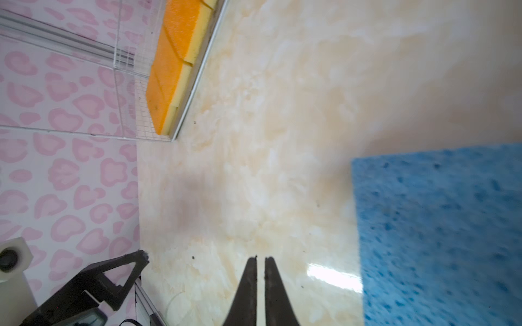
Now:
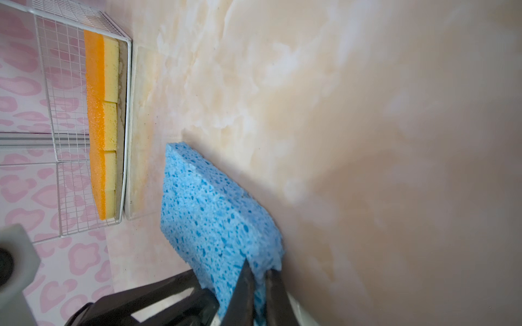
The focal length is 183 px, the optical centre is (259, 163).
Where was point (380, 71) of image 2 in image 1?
out of view
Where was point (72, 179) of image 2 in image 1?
[110, 95]
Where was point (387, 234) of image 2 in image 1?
out of view
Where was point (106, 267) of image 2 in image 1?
[131, 187]
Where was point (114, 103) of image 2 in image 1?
[210, 8]
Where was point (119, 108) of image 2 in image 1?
[212, 16]
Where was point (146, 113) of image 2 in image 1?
[253, 24]
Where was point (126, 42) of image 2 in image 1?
out of view
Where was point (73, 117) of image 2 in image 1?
[122, 29]
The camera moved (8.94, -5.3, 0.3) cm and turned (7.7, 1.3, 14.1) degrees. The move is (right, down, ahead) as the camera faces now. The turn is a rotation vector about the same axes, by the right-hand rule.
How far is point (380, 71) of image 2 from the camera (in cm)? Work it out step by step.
In image 1: out of view, so can't triangulate
Depth by eye ~ 5.8 cm
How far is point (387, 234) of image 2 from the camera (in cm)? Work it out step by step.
In image 1: out of view, so can't triangulate
Depth by eye ~ 6.1 cm
